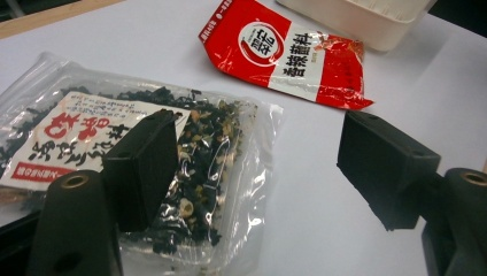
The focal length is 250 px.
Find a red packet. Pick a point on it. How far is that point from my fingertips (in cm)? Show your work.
Where the fingertips would meet: pixel (254, 127), depth ~ 10.8 cm
Red packet: pixel (301, 61), depth ~ 32.4 cm
Forward = object depth - fingertip depth = 32.4 - 10.8 = 21.6 cm
Right of the fingertips ~ 7.1 cm
Down from the fingertips ~ -9.5 cm
Distance = sqrt(forward**2 + right**2 + down**2) = sqrt(21.6**2 + 7.1**2 + (-9.5)**2) = 24.6 cm
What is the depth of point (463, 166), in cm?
26.1
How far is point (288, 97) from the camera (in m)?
0.295
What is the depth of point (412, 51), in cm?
38.7
